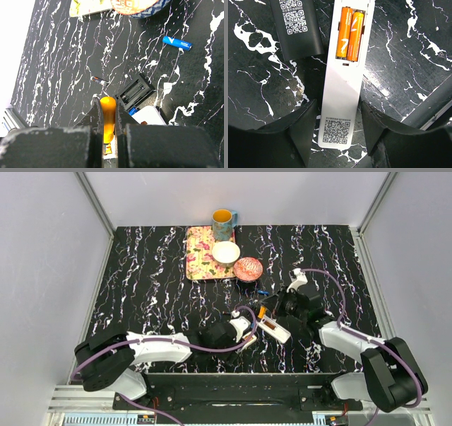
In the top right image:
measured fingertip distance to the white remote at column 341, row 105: 15 millimetres
